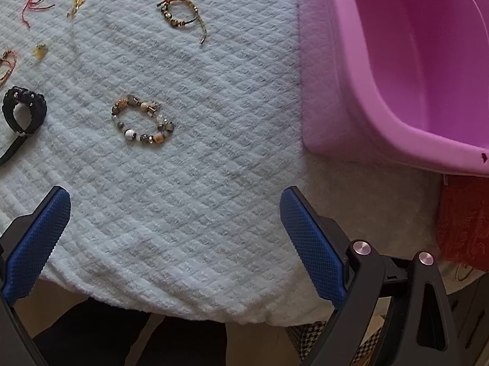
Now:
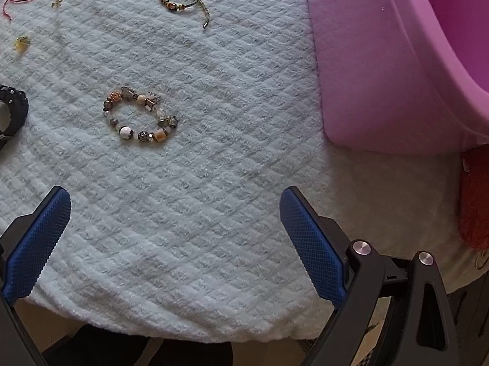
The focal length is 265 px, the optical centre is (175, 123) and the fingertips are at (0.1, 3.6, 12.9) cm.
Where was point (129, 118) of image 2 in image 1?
[133, 122]
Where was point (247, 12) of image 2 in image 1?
[241, 29]
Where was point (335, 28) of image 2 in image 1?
[322, 45]
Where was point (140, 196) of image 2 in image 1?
[140, 188]
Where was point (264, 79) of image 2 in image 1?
[251, 91]
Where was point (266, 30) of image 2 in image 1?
[257, 46]
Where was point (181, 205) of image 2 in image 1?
[173, 198]
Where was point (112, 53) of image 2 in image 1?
[121, 64]
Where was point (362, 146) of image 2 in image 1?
[340, 156]
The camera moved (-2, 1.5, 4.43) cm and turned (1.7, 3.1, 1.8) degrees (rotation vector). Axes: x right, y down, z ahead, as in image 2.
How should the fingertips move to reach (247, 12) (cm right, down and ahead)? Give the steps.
Match in image 1: (241, 29)
Lens distortion: too large to triangulate
Depth by eye ≈ 28.1 cm
Right of the camera ≈ 8.3 cm
Down from the camera ≈ -12.9 cm
From the fingertips = (right, down, depth) - fingertips = (8.3, -12.9, 28.1) - (0.1, 3.6, 12.9) = (8.2, -16.5, 15.2) cm
Between the fingers? no
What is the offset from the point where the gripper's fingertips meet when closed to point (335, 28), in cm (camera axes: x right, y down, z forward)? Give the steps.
Match in image 1: (322, 45)
Lens distortion: too large to triangulate
Depth by eye ≈ 18.1 cm
Right of the camera ≈ 13.3 cm
Down from the camera ≈ -7.9 cm
From the fingertips = (right, down, depth) - fingertips = (13.3, -7.9, 18.1) - (0.1, 3.6, 12.9) = (13.2, -11.5, 5.2) cm
Between the fingers? no
